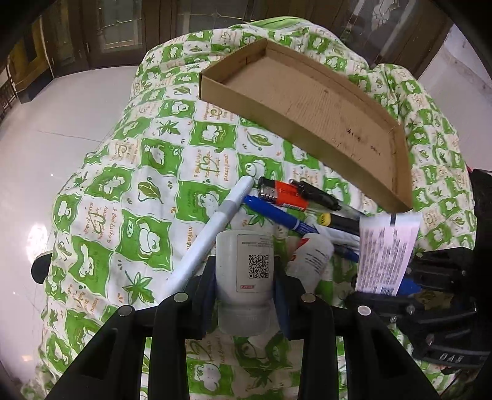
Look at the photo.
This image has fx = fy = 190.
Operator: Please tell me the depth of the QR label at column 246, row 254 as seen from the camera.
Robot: 9.6 cm
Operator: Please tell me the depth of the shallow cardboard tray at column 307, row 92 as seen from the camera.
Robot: 24.3 cm
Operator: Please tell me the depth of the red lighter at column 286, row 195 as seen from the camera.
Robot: 16.4 cm
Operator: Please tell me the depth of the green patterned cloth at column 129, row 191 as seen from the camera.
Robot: 13.1 cm
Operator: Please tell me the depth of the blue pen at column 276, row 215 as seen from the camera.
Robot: 15.3 cm
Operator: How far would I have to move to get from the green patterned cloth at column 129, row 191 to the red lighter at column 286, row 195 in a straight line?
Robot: 13.4 cm
